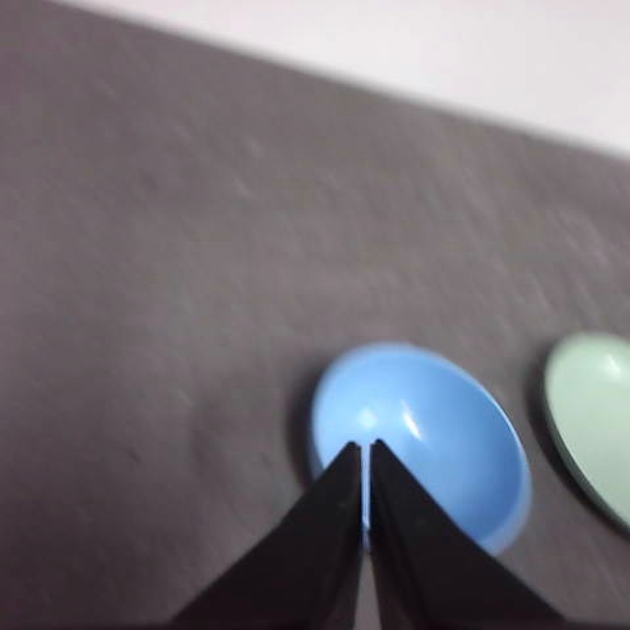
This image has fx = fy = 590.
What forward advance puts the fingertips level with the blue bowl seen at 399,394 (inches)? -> 9.9 inches.
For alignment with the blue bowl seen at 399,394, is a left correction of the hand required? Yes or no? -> No.
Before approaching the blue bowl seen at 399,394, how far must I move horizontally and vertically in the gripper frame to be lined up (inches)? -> Right 0.8 inches, down 4.7 inches.
